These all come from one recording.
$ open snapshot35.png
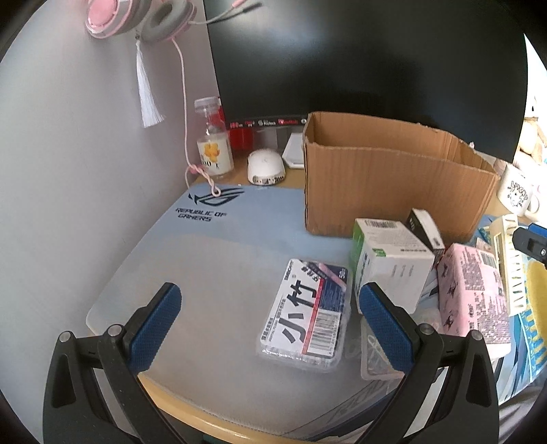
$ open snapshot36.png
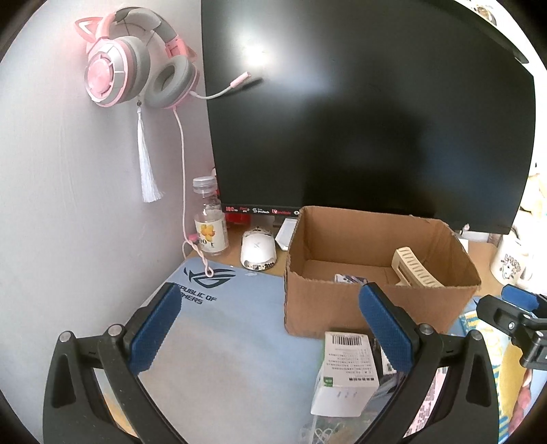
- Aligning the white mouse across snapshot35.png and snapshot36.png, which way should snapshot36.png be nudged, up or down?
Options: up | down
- up
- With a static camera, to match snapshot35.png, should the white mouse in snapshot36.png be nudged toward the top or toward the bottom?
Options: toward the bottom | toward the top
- toward the top
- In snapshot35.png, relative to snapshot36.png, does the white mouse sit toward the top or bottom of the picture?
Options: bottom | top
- top
